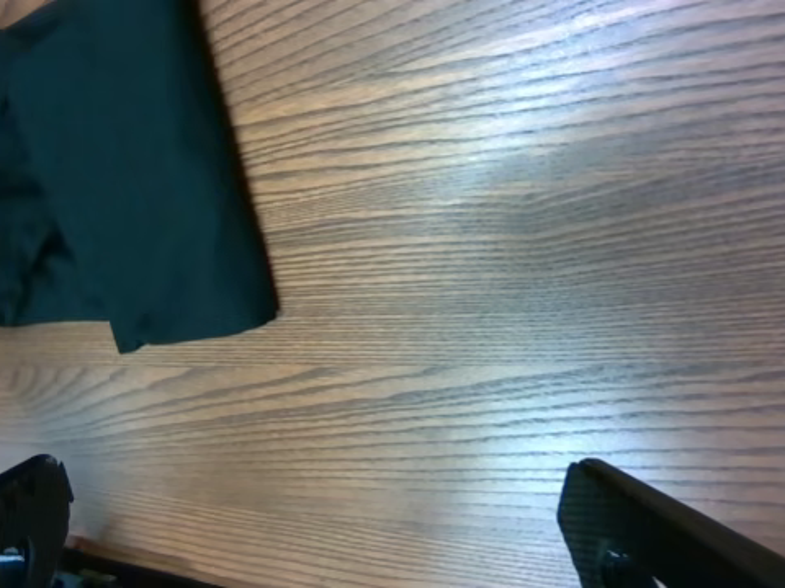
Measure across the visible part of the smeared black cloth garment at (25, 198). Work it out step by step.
True size ≈ 21.5 cm
Edge pixels: (1, 32), (44, 321)
Apparent size = √((44 - 1)² + (321 - 32)²) = 292 px
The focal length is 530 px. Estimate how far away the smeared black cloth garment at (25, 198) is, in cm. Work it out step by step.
Depth = focal length × true size / apparent size = 530 × 21.5 / 292 = 39.0 cm
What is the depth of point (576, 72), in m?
0.234
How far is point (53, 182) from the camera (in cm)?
36.3
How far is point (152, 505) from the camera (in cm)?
46.3
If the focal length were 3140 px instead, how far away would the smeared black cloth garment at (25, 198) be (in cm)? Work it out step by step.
Depth = focal length × true size / apparent size = 3140 × 21.5 / 292 = 231.2 cm
